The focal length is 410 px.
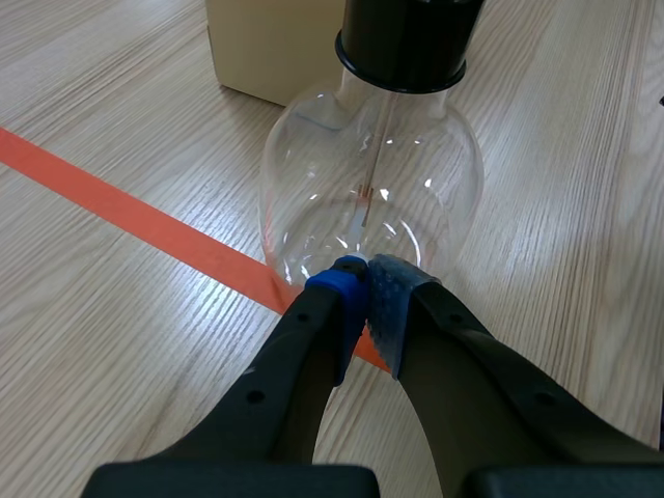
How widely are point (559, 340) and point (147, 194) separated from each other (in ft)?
0.773

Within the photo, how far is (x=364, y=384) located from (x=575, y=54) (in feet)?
1.108

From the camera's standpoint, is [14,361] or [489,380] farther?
[14,361]

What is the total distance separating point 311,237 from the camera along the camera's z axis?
0.524 feet

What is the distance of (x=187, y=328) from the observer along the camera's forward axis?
193mm

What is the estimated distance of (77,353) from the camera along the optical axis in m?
0.184

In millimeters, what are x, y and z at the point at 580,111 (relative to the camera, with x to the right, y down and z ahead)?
(183, -109, 302)

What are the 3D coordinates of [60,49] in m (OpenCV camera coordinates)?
(-0.203, -0.154, 0.298)

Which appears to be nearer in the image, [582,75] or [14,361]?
[14,361]

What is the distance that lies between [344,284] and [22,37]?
0.350 meters

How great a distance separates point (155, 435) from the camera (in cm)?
16.8

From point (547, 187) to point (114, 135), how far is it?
0.277 m

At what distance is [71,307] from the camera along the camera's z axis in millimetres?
195

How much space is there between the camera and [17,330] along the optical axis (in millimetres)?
187

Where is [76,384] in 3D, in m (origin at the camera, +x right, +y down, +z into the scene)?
(-0.113, 0.055, 0.177)

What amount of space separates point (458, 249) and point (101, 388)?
0.616 feet

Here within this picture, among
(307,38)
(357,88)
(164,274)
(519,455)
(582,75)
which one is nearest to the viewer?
(519,455)

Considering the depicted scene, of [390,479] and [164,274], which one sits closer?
[390,479]

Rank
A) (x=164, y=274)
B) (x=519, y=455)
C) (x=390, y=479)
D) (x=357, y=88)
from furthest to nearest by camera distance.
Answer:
(x=164, y=274)
(x=390, y=479)
(x=357, y=88)
(x=519, y=455)

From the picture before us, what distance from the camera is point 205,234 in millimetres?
222

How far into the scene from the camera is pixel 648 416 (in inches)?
7.31

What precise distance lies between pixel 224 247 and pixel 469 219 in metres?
0.140

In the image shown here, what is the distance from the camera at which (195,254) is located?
0.705ft
